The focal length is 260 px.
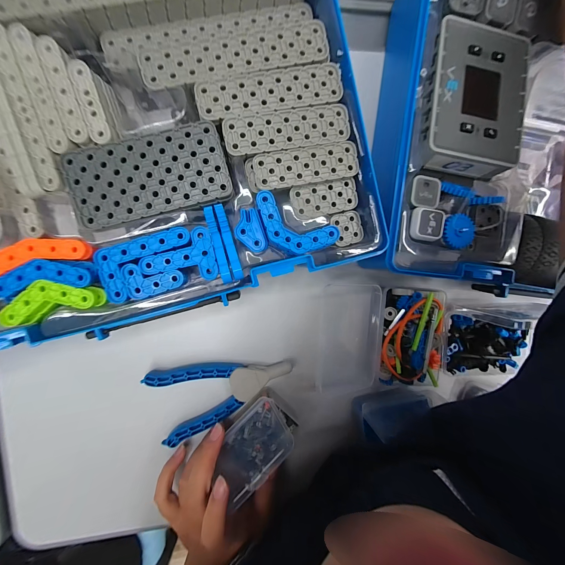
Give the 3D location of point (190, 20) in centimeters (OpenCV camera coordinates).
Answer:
(-6.5, -18.5, 18.7)

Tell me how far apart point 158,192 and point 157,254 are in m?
0.042

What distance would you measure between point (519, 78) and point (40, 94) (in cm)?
33.7

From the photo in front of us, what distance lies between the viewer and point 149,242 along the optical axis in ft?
0.592

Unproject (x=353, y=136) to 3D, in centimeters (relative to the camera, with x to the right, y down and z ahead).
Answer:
(5.1, -10.5, 19.1)

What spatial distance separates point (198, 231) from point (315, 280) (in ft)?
0.423

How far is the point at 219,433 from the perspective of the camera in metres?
0.220

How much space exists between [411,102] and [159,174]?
0.620ft

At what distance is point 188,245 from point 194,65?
11.8cm

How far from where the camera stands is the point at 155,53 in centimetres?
17.0

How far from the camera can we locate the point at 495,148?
0.198 m

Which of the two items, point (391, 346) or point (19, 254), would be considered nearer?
point (19, 254)

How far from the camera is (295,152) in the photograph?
0.188 meters

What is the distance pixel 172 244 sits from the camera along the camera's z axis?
0.601 feet

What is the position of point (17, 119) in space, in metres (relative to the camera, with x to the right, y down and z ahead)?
(-0.164, -0.101, 0.163)

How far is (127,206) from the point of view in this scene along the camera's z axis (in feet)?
0.578

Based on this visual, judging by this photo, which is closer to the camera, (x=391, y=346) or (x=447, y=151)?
(x=447, y=151)

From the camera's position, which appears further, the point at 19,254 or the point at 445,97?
the point at 445,97

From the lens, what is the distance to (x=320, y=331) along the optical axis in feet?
0.883

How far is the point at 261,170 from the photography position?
0.187 m

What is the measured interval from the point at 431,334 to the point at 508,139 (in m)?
0.167
